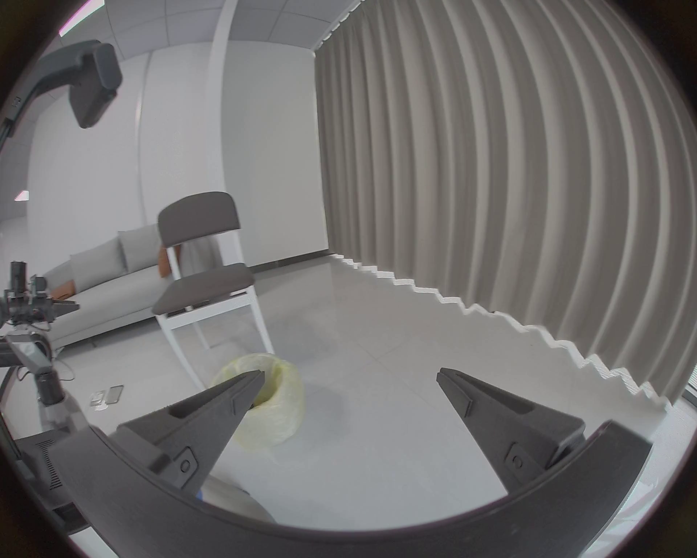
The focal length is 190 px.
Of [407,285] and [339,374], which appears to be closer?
[339,374]

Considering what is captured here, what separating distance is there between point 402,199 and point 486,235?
652 millimetres

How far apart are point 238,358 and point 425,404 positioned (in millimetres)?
659

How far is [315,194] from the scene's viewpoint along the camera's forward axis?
2.21 m

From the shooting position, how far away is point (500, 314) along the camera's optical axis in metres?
0.98

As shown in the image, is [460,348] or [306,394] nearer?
[306,394]

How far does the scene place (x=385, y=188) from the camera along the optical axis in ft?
4.79

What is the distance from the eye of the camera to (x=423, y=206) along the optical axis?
1.17 meters

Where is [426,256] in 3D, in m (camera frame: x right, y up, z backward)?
(0.571, 0.171, -1.293)

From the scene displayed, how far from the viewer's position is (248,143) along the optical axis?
1626 millimetres

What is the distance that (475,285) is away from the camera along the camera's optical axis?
3.360ft

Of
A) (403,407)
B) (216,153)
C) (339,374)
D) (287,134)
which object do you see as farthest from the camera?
(287,134)

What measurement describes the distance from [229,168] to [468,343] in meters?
2.52

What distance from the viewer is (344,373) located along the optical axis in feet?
2.44

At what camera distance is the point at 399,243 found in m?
1.44

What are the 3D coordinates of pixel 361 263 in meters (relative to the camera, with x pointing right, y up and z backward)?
(0.155, 0.182, -2.122)

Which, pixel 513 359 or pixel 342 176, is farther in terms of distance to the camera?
pixel 342 176

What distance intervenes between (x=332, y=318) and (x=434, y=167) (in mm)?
1180

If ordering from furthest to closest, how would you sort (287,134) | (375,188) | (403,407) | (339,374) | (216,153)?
(287,134), (375,188), (216,153), (339,374), (403,407)

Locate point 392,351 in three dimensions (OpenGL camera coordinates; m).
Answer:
(0.213, -0.338, -0.841)

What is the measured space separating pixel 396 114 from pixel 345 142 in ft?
2.22

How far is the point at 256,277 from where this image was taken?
195.6cm

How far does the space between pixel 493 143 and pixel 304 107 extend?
86.31 inches
